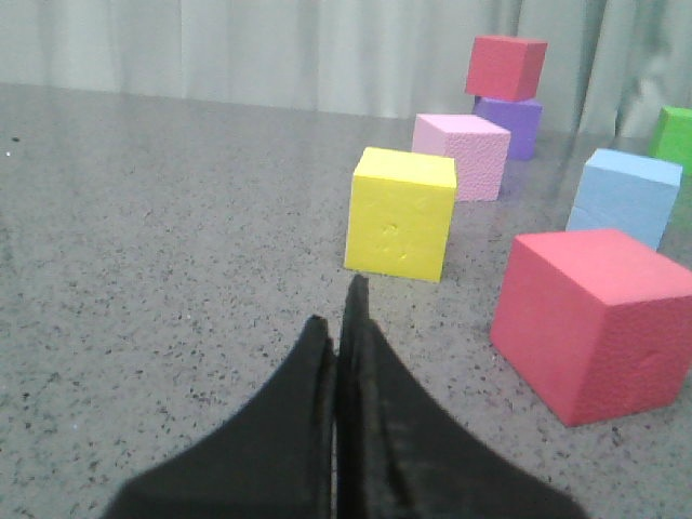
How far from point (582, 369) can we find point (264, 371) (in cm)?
13.4

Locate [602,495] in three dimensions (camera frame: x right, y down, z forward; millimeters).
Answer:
(93, 94, 194)

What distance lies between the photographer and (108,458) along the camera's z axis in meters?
0.19

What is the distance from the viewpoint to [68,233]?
1.131 feet

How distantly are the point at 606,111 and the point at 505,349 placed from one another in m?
0.60

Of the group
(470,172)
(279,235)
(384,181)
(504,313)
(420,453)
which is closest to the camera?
(420,453)

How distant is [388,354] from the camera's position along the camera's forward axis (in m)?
0.10

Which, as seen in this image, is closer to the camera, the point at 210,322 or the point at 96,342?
the point at 96,342

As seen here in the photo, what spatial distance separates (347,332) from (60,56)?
764 millimetres

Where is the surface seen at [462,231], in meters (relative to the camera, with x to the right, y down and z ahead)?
(0.087, -0.003, 0.400)

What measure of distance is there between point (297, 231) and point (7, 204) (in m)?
0.20

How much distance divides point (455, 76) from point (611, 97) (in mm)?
217

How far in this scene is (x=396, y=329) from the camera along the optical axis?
0.28 metres

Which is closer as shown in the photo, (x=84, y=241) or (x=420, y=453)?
(x=420, y=453)

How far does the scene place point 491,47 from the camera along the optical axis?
571mm

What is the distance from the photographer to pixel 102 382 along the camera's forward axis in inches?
8.84

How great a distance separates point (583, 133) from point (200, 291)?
639mm

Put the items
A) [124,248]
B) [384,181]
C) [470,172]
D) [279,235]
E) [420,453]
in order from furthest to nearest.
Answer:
[470,172] > [279,235] > [124,248] > [384,181] > [420,453]

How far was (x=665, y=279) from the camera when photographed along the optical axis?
0.22 meters

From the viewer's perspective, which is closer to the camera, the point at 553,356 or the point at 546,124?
the point at 553,356

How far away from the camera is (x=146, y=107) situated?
2.209 ft

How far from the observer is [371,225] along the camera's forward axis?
31.7cm

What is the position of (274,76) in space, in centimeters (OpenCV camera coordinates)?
(-10.0, -21.8, 72.8)
